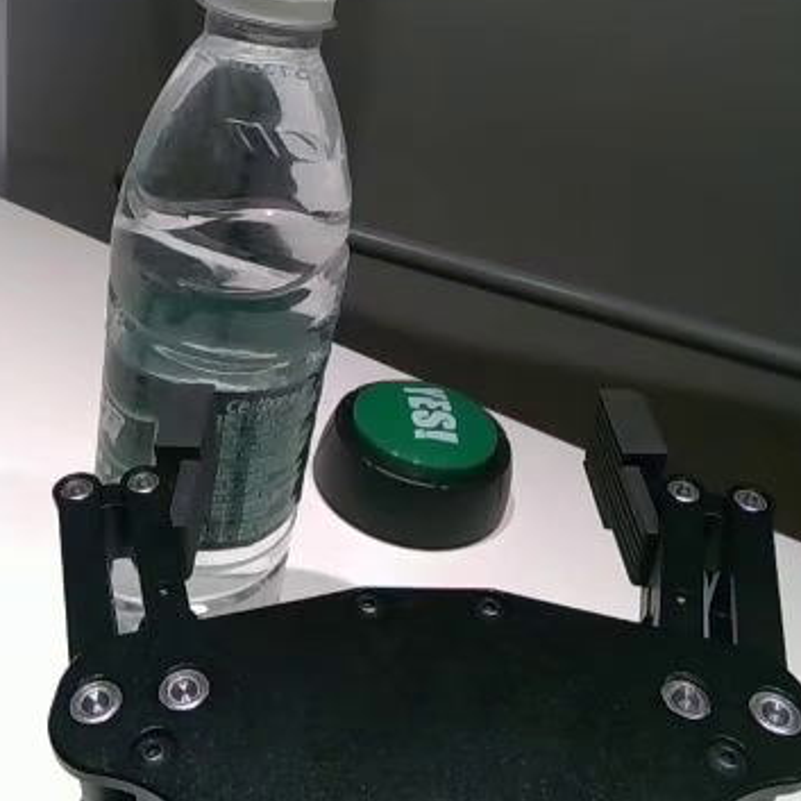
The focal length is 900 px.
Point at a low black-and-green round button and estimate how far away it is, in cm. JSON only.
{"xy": [414, 461], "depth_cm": 35.5}
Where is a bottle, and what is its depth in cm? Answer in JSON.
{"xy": [232, 223], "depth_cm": 19.4}
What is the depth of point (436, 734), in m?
0.098
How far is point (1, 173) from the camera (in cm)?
62.7
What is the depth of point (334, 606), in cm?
11.3
